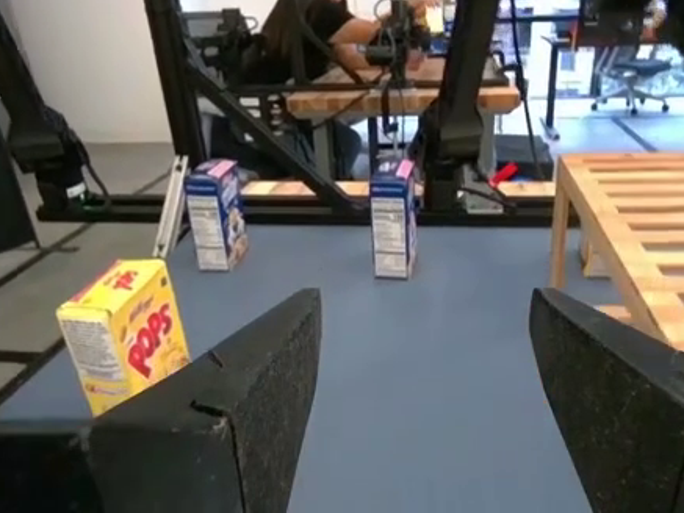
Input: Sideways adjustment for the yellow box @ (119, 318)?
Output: Left by 189 mm
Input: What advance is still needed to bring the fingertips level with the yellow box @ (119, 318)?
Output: 195 mm
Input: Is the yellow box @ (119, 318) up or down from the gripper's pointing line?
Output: Down
